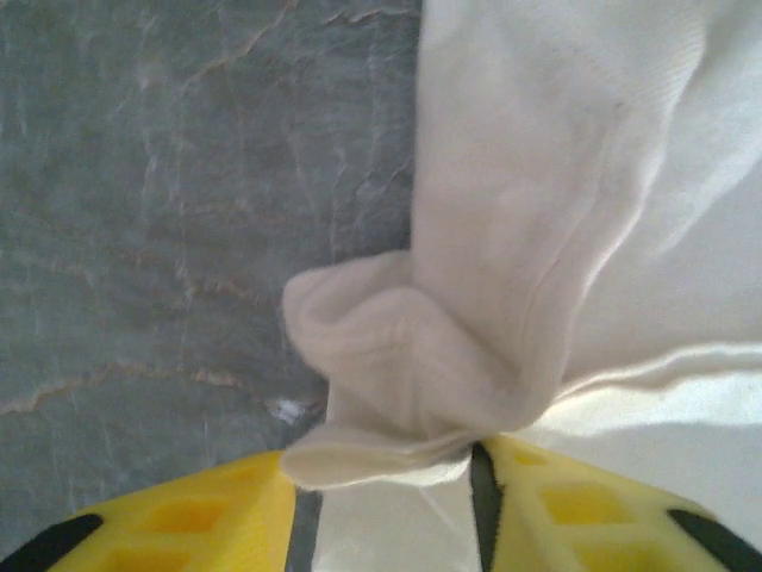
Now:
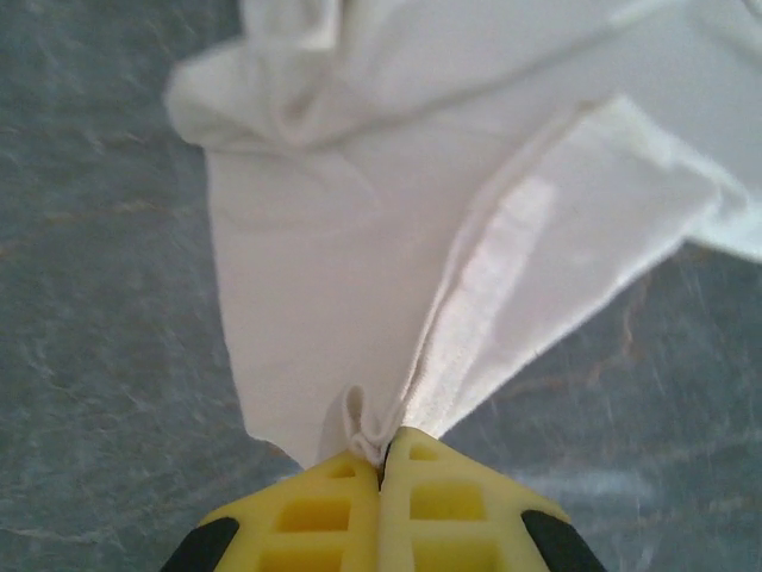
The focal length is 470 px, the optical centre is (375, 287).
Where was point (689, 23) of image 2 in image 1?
out of view
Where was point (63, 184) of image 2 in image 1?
[141, 326]
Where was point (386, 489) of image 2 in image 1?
on the gripper
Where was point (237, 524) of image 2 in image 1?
on the gripper
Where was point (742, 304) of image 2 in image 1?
out of view
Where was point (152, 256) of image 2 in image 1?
[231, 447]
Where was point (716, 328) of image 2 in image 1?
out of view
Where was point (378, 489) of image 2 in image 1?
on the gripper
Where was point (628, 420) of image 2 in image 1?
out of view
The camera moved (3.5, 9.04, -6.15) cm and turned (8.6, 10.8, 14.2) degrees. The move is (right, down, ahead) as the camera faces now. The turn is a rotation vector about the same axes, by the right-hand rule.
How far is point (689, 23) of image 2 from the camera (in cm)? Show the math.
Same point in image 1: out of view, so can't triangulate
Depth by eye ≈ 18.9 cm
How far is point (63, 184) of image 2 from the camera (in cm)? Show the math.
Same point in image 1: (141, 326)
Lens distortion: small
Corrected for the turn = (141, 326) rotated by (-8.6, -10.8, -14.2) degrees = (37, 486)
Shift in y = 486 - 184 = 302 px
Pixels from centre = 486 - 287 = 199 px
Depth = (focal length · move down - pixels from centre · move ahead) / shift = (470 · 9.04 - 199 · (-6.15)) / 302 = (4248.8 - (-1223.85)) / 302 = 5472.65 / 302 = 18.1 cm
